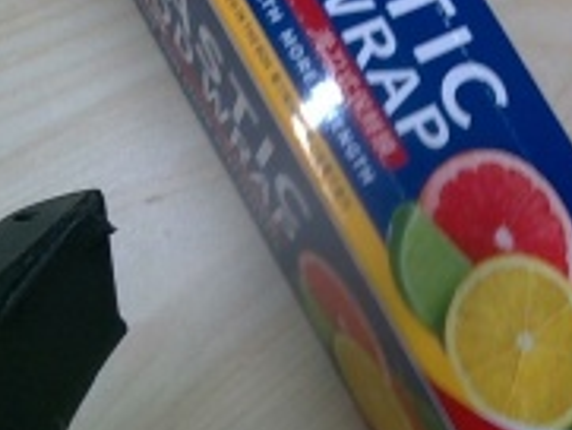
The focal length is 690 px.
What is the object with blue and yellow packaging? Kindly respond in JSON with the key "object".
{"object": "plastic food wrap box"}

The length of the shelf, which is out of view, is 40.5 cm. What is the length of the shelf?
The length of the shelf is 40.5 cm.

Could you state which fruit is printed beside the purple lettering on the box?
The large lettering on the box is white rather than purple, and citrus fruit slices are printed beside it.

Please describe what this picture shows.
A blue, red and yellow box with printed fruit slices lies on a pale wood-grain surface, with a dark gripper part visible at the left edge.

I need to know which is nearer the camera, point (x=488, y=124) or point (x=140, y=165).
point (x=488, y=124)

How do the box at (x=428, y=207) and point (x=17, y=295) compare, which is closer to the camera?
point (x=17, y=295)

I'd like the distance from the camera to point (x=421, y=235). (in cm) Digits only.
12.0

